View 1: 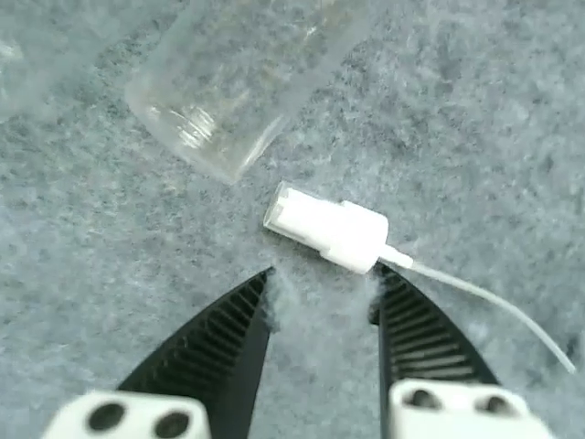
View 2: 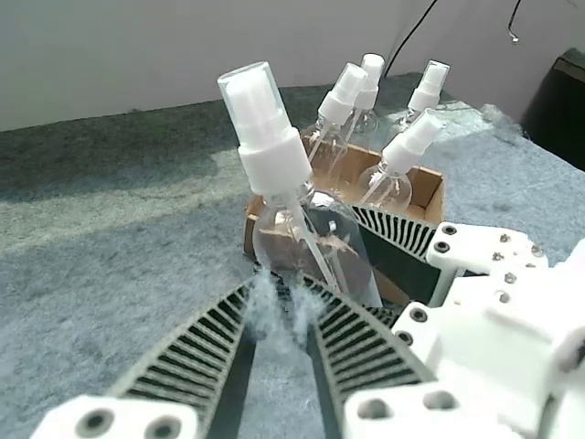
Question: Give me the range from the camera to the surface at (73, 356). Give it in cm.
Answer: Around 26.8 cm.

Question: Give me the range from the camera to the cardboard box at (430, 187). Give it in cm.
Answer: 42.2 cm or so.

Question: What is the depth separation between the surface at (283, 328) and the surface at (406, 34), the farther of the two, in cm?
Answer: Around 54.4 cm deeper.

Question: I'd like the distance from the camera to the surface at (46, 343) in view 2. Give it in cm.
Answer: It's roughly 27.1 cm from the lens.

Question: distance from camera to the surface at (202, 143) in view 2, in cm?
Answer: About 46.7 cm.

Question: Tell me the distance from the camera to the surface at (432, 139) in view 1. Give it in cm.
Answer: The surface at (432, 139) in view 1 sits about 15.7 cm away.

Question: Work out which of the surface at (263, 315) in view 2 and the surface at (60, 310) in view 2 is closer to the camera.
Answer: That's the surface at (263, 315) in view 2.

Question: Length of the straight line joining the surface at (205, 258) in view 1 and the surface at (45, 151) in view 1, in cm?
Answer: 6.8 cm or so.

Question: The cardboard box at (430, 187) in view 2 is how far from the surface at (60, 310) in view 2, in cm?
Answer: Around 34.4 cm.

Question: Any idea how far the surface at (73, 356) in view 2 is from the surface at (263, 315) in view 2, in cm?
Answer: Roughly 21.0 cm.

